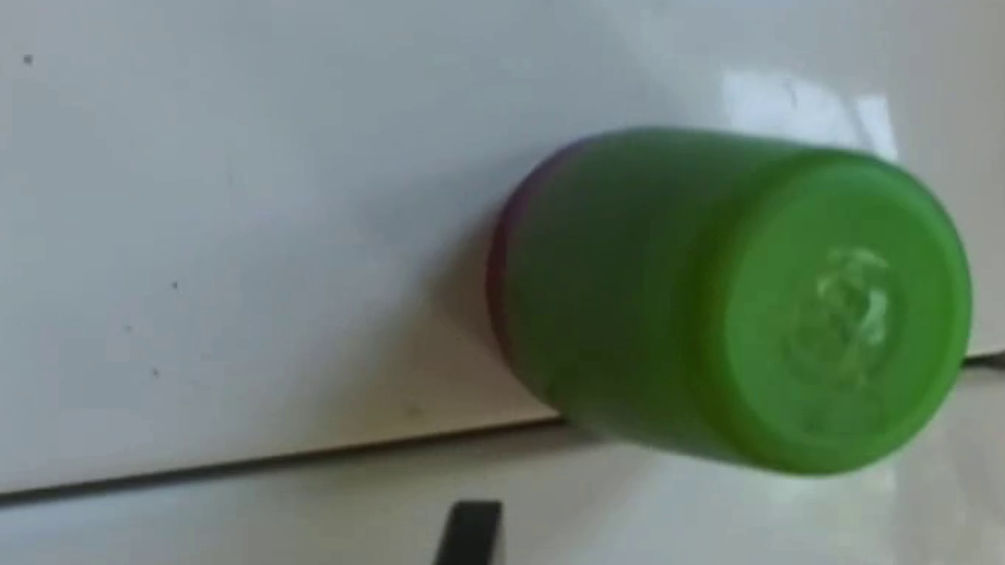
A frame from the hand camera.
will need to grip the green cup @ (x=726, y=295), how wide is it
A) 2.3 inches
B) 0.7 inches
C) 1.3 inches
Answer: A)
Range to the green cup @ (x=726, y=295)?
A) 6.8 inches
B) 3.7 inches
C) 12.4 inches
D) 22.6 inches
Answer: A)
